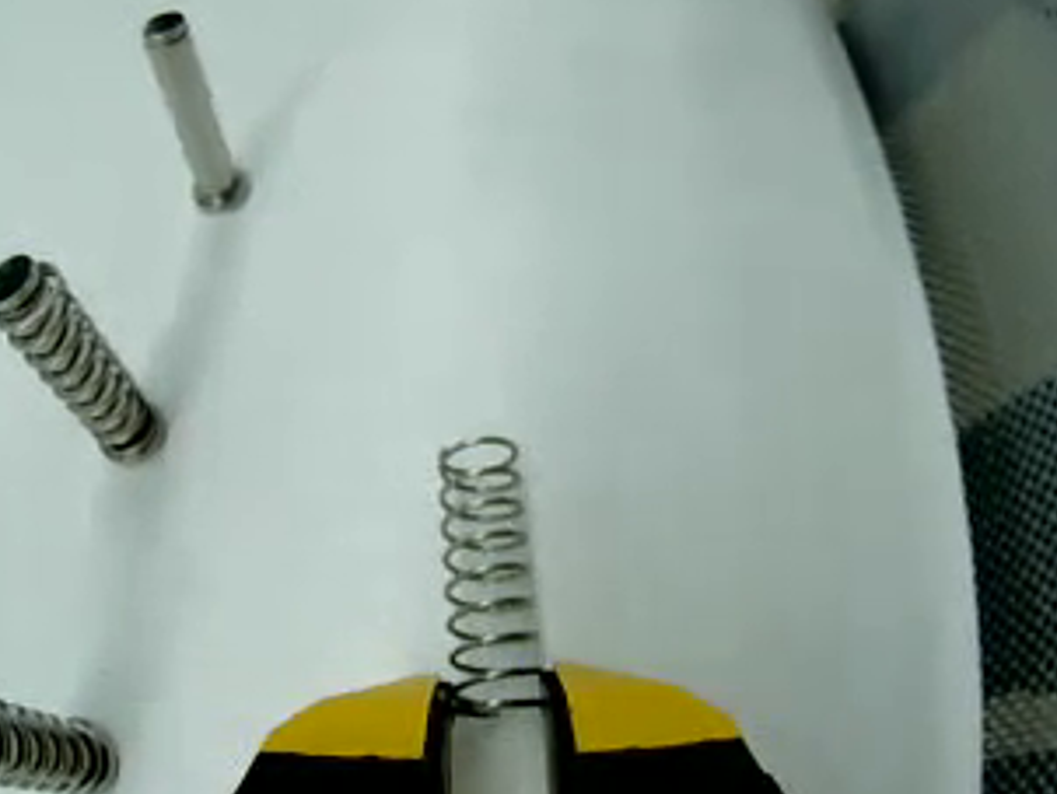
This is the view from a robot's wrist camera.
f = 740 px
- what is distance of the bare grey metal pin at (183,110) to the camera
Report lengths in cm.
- 17.4 cm
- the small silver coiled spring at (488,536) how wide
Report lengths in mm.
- 17 mm
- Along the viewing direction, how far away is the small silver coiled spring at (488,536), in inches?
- 5.8 in
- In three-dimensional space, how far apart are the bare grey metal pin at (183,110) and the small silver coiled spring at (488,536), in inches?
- 5.1 in
